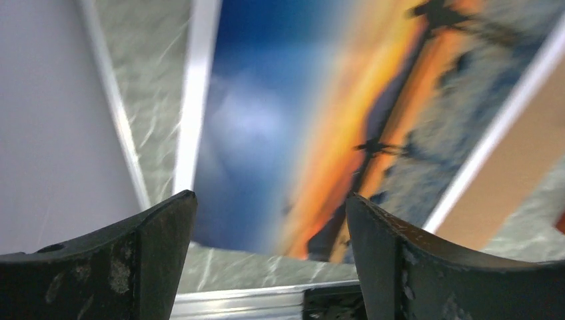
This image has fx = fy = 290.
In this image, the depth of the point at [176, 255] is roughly 12 cm.
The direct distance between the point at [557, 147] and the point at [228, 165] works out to 34 cm.
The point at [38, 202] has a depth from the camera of 16 cm.
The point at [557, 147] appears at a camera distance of 30 cm.
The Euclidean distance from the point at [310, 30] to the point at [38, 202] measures 21 cm.
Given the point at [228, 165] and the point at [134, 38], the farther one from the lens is the point at [228, 165].
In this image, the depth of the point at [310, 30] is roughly 22 cm.
